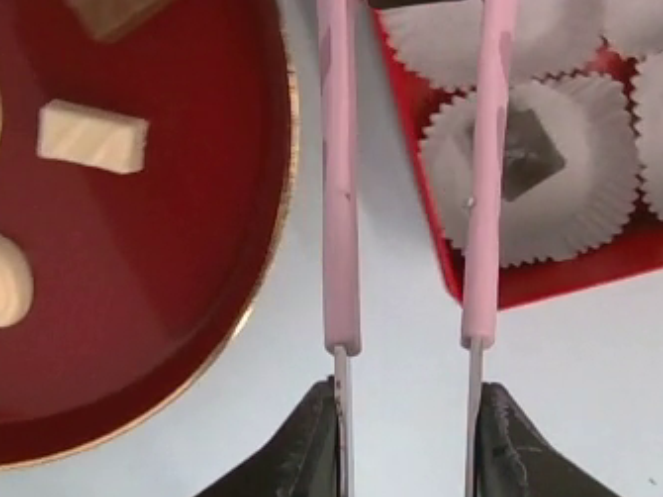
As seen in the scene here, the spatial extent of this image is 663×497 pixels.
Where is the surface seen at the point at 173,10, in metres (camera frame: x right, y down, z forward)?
(-0.058, -0.088, 0.301)

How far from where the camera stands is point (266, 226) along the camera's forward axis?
30.9 cm

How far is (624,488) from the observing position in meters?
0.35

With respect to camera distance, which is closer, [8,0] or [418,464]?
[8,0]

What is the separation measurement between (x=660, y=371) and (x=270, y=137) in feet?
0.66

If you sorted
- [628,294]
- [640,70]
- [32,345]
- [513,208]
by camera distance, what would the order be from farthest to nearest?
[32,345] → [628,294] → [513,208] → [640,70]

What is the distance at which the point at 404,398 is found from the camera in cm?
34.8

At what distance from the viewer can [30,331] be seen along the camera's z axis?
0.35 m

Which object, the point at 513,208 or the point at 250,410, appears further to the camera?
the point at 250,410

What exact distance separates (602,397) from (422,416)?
3.29 inches

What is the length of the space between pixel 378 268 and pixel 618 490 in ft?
0.53

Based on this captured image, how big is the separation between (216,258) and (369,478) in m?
0.13

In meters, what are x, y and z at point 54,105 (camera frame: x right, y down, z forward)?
(-0.102, -0.053, 0.305)

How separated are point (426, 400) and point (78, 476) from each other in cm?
16.8

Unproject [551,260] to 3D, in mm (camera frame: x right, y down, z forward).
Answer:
(86, 5, 297)

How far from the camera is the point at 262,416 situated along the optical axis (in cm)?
35.5

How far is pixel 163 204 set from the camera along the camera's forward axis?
0.32 metres

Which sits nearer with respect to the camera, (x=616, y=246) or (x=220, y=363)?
(x=616, y=246)

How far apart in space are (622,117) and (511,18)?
15.5cm

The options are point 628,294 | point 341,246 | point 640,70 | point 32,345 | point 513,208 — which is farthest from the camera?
point 32,345

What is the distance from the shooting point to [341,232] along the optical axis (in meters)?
0.14

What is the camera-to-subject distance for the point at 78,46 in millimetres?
308

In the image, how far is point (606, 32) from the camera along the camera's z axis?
277 millimetres
